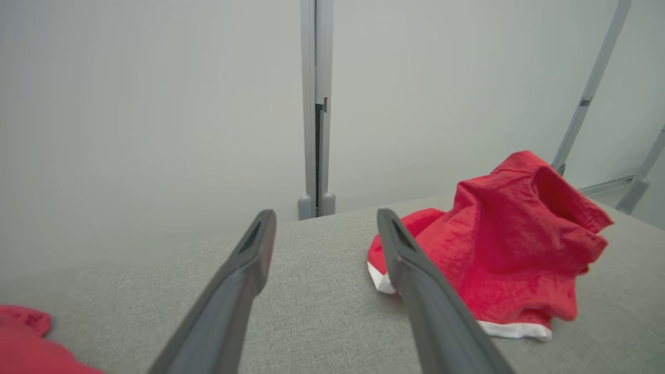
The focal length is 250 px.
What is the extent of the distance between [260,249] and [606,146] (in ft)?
5.42

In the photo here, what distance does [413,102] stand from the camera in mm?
698

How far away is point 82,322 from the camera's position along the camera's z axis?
23.9 cm

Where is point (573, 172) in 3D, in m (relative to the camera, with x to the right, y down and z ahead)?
(1.088, -0.114, 1.107)

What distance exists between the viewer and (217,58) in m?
0.51

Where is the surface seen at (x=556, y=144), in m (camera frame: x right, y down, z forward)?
(0.893, -0.214, 0.980)

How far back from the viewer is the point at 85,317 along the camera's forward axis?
0.807ft

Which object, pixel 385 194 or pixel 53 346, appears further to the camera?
pixel 385 194

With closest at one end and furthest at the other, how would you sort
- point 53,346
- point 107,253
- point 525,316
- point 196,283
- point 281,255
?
point 53,346 → point 525,316 → point 196,283 → point 281,255 → point 107,253

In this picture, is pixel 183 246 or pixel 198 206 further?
pixel 198 206

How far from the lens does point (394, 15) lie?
1.882 ft

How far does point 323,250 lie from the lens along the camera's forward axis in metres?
0.34

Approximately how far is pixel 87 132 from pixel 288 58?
1.421ft

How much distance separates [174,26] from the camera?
1.518ft

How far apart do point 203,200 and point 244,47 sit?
36.9cm

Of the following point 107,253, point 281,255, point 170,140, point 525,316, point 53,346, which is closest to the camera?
point 53,346

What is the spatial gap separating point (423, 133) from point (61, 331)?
0.81 metres

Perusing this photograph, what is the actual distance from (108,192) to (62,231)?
152 mm

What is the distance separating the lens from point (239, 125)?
587mm

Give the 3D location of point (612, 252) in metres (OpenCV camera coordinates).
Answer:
(0.391, 0.076, 0.334)

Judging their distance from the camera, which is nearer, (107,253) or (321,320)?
(321,320)

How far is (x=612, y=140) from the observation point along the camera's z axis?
1.10 metres

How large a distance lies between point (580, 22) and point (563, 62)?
0.12 metres
